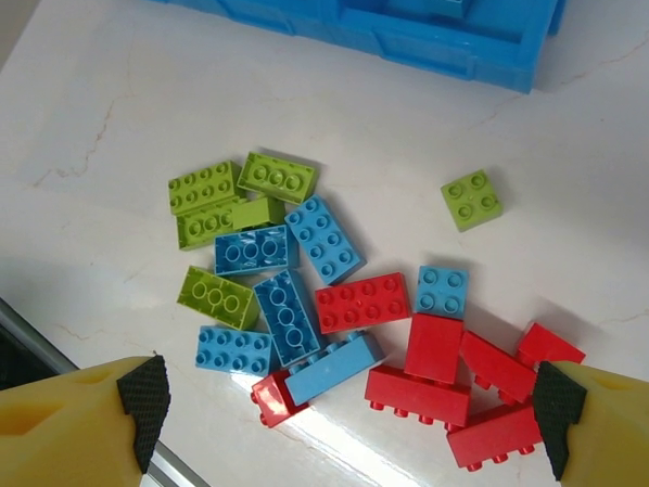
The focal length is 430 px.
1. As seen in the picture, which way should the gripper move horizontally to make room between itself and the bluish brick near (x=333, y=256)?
Right.
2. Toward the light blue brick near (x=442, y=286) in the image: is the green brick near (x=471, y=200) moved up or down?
Down.
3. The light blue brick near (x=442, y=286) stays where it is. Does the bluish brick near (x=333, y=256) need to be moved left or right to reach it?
Right.
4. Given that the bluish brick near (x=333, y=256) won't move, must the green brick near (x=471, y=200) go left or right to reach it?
Left.
